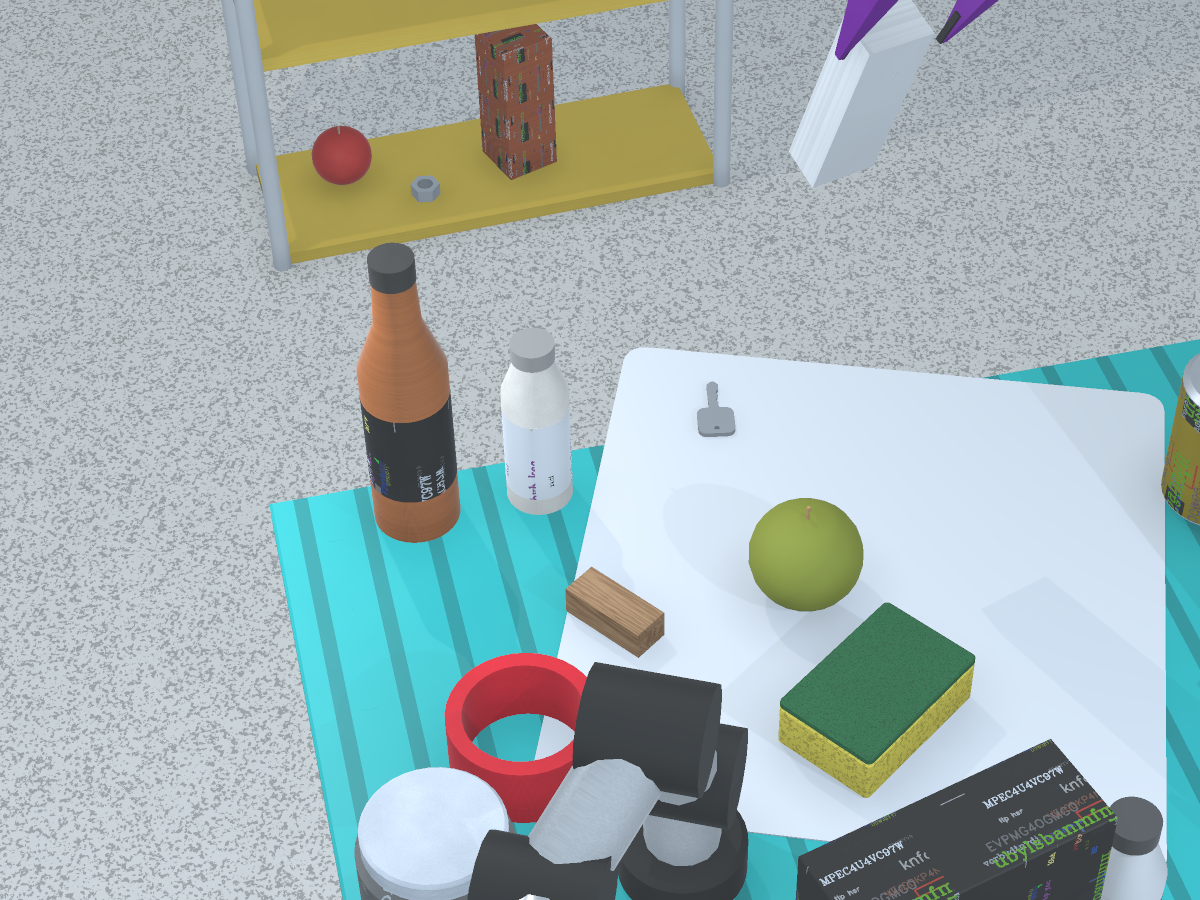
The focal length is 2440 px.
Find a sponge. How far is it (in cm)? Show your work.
Location: (876, 699)
Edge pixels: (811, 761), (940, 634)
Span in the image = √((940 - 811)² + (761 - 634)²) = 181 px
Real span ≈ 11.8 cm
Distance from the camera = focal length × real span / span in the image = 2440 × 11.8 / 181 = 159.1 cm
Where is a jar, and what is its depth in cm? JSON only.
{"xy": [425, 835], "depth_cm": 131.5}
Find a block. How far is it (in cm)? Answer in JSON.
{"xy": [860, 97], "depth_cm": 147.9}
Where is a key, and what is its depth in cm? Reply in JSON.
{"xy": [715, 416], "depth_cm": 175.1}
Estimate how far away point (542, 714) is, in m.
1.56
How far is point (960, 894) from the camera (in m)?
1.22
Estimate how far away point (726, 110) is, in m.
3.04
